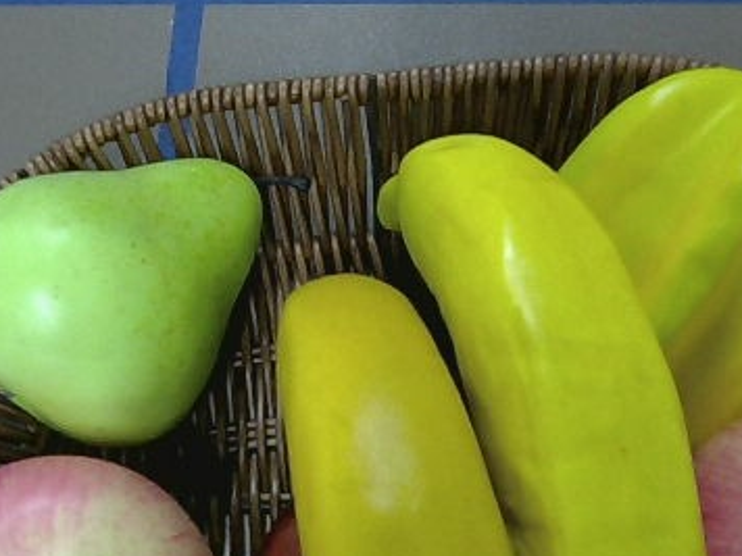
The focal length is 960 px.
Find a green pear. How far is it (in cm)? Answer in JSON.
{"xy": [86, 288], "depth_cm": 22.1}
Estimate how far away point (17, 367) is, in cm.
22.4
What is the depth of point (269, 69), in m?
0.32
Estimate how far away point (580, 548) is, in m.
0.18
